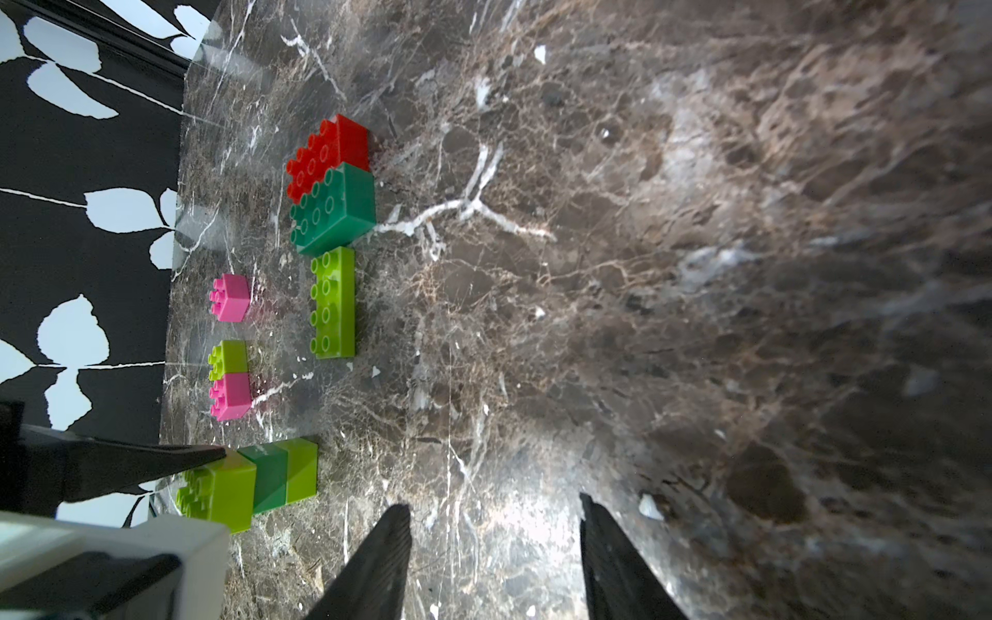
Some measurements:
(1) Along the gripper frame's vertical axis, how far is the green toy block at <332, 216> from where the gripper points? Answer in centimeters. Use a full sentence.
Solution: For the arm to point straight at the green toy block at <332, 216>, its up/down shift in the end effector's frame is 4.8 centimetres up.
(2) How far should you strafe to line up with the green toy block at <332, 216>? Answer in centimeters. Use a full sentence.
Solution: The arm's lateral step to align the jaws with the green toy block at <332, 216> is 9.4 centimetres to the left.
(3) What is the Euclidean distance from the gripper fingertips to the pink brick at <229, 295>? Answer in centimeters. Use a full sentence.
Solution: The pink brick at <229, 295> is located 34.9 centimetres from the end effector's fingertips.
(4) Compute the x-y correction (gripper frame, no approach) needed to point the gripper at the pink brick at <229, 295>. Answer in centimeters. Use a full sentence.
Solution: Aligning the claw with the pink brick at <229, 295> in the end effector's frame takes 25.1 centimetres to the left and 4.0 centimetres down.
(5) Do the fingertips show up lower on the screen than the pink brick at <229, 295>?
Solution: Yes.
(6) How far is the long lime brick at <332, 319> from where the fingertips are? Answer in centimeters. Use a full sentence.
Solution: The long lime brick at <332, 319> sits 15.8 centimetres from the gripper's fingertips.
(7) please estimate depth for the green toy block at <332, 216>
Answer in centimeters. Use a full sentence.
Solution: The green toy block at <332, 216> sits 20.2 centimetres from the camera.
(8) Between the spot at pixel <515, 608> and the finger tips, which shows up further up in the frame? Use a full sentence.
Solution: The finger tips are further up in the frame.
